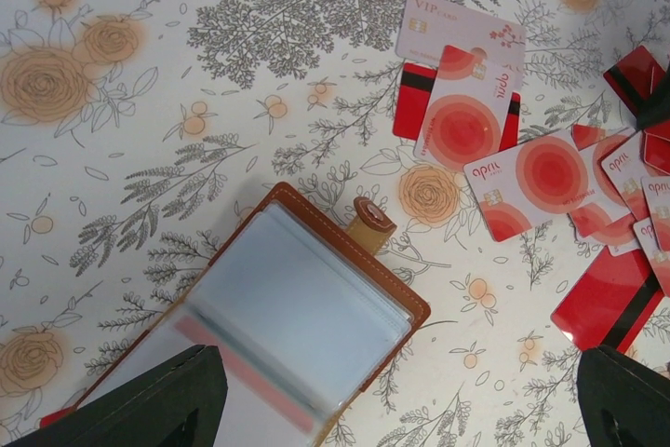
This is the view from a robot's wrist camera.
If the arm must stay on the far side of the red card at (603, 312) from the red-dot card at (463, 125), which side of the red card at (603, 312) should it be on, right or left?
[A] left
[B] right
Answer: B
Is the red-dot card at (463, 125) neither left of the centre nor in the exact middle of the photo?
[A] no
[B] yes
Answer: B
